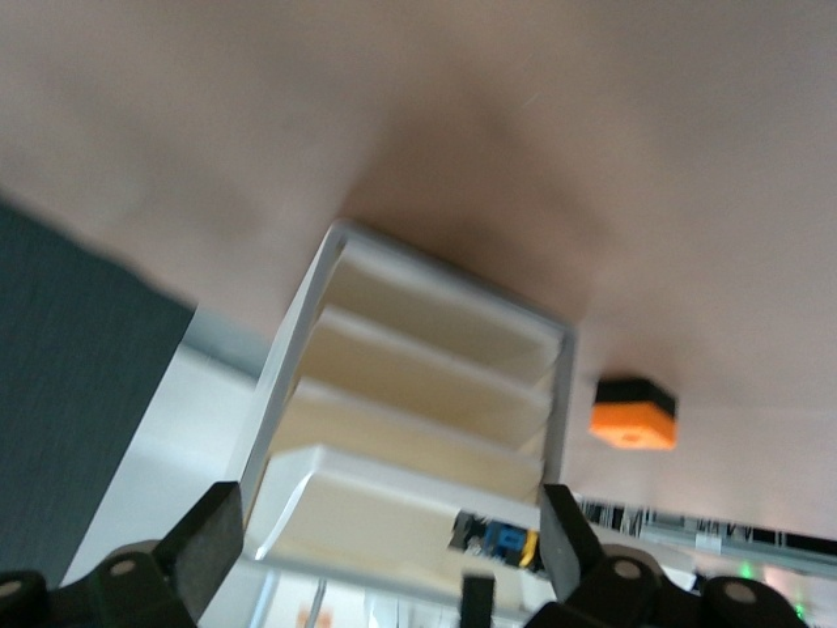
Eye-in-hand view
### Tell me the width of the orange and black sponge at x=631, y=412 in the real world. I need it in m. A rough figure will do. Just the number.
0.10

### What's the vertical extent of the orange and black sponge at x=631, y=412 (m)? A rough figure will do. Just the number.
0.06

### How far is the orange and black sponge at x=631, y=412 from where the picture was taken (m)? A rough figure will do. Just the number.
0.61

